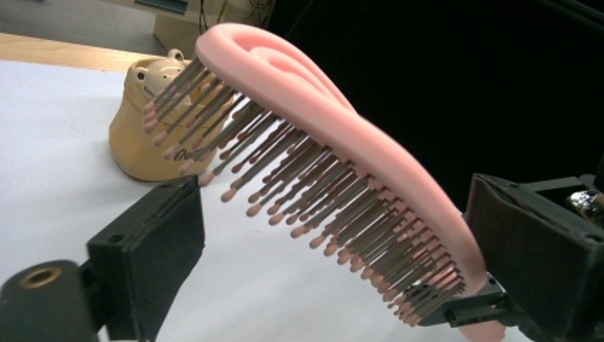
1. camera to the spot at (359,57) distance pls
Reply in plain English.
The z-distance from the camera to the spot at (359,57) is 1.422 meters.
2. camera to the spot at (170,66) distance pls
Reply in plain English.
The z-distance from the camera to the spot at (170,66) is 0.198 meters.
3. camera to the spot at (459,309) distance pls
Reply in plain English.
The z-distance from the camera to the spot at (459,309) is 0.133 meters.
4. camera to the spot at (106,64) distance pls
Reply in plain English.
The z-distance from the camera to the spot at (106,64) is 0.376 meters.
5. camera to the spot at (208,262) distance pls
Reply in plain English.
The z-distance from the camera to the spot at (208,262) is 0.222 meters.
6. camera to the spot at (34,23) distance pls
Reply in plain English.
The z-distance from the camera to the spot at (34,23) is 1.442 meters.
